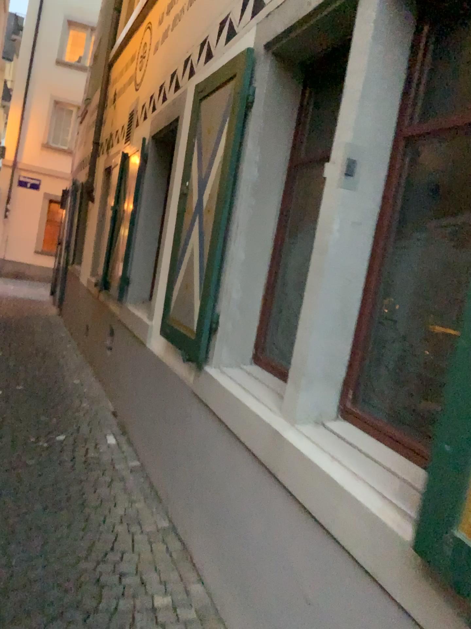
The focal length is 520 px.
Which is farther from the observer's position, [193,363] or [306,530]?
[193,363]

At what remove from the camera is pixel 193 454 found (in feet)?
8.48

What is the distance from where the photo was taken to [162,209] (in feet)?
13.8

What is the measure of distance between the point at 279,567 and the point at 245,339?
3.68ft

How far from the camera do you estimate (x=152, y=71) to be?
16.4ft

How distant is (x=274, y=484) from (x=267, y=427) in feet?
0.64

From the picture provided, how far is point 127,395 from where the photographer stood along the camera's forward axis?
422cm

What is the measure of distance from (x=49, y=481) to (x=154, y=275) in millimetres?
1940

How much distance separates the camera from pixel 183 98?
11.7 feet

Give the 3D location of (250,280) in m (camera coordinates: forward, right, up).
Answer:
(2.52, 0.07, 0.13)

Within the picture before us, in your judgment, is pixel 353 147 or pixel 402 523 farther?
pixel 353 147

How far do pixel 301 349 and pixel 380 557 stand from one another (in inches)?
28.4

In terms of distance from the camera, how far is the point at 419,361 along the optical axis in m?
1.63

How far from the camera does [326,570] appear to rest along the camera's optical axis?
1439 mm

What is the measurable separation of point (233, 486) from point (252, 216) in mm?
1220

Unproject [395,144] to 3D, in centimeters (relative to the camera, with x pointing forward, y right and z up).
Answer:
(175, 54, 54)

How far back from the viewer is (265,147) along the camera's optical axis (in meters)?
2.48

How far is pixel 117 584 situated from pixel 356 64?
84.9 inches

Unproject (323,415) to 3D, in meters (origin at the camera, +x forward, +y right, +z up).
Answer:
(1.84, 0.31, -0.38)

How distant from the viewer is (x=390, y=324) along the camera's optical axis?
1793 millimetres

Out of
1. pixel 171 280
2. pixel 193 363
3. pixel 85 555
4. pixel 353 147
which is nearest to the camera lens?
pixel 353 147

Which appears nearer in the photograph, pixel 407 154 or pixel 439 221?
pixel 439 221

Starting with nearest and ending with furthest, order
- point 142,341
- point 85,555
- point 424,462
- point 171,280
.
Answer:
point 424,462 → point 85,555 → point 171,280 → point 142,341
